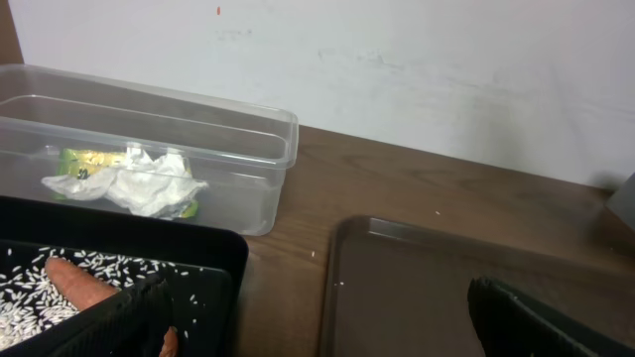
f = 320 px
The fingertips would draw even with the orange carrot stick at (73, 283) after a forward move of 104 mm.
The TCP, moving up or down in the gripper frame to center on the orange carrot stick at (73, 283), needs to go 98 mm down.
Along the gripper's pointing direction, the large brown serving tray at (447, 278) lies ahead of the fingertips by 192 mm.
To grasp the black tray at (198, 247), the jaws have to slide left.
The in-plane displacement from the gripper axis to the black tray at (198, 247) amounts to 107 mm to the left and 107 mm down.
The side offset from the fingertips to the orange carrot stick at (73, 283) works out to 179 mm to the left.
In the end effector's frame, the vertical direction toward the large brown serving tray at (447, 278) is down.
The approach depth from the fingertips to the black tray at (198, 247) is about 158 mm.
